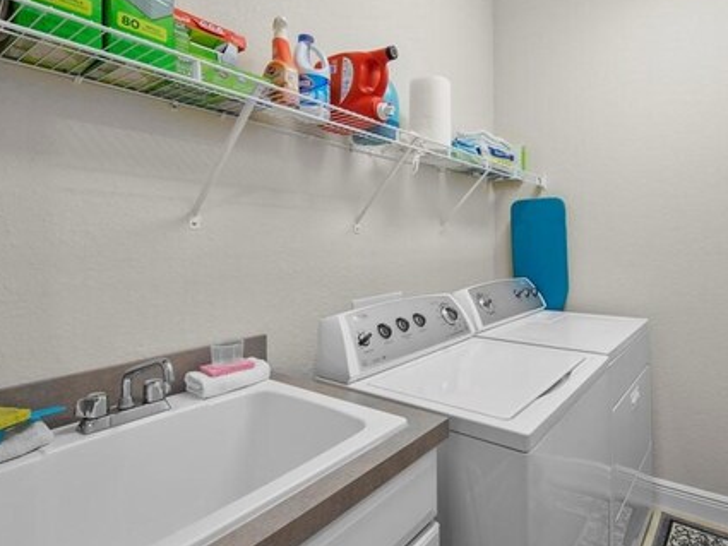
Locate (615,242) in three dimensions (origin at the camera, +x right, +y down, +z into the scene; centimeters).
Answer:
(139, -17, 215)

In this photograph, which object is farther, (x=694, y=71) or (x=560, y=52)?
(x=560, y=52)

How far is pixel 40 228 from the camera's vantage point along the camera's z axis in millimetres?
1048

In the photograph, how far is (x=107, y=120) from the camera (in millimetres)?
1134

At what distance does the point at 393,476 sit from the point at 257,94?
0.95 metres

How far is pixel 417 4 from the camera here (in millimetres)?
2014

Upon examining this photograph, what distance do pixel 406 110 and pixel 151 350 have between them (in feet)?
4.56

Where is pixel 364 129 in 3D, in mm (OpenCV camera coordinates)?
(12, -487, 1428)

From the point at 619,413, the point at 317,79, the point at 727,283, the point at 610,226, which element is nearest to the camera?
the point at 317,79

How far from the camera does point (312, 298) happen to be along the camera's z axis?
1.57 meters

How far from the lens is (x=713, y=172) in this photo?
71.9 inches

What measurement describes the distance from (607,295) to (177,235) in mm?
2094

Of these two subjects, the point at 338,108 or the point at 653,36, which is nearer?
the point at 338,108

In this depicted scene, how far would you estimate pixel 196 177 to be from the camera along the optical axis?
1.29 meters

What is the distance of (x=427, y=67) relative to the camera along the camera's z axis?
2.09 meters

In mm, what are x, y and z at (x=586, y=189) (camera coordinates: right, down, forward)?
(1274, -479, 2231)

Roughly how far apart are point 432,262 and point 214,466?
130 cm

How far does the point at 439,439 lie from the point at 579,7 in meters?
2.52

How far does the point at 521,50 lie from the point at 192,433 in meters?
2.62

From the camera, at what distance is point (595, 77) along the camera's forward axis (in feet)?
7.15

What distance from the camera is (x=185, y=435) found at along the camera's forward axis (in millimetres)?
1104

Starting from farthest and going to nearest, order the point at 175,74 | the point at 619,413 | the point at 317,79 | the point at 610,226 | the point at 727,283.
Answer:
1. the point at 610,226
2. the point at 727,283
3. the point at 619,413
4. the point at 317,79
5. the point at 175,74

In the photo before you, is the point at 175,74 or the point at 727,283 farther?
the point at 727,283
